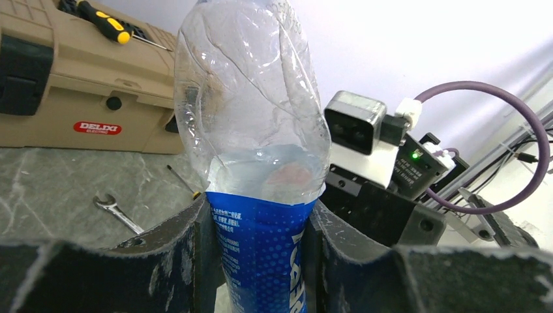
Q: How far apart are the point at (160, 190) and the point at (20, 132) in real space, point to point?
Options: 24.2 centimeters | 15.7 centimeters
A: 24.2 centimeters
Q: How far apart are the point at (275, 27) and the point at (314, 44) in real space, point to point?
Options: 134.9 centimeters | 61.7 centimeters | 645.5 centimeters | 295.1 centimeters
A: 61.7 centimeters
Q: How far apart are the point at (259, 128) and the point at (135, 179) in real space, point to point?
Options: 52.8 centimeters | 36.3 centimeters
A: 52.8 centimeters
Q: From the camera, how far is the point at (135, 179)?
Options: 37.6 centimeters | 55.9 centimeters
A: 55.9 centimeters
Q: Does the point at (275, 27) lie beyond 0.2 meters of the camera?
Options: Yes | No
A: No
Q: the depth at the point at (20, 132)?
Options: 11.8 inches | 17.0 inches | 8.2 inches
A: 17.0 inches
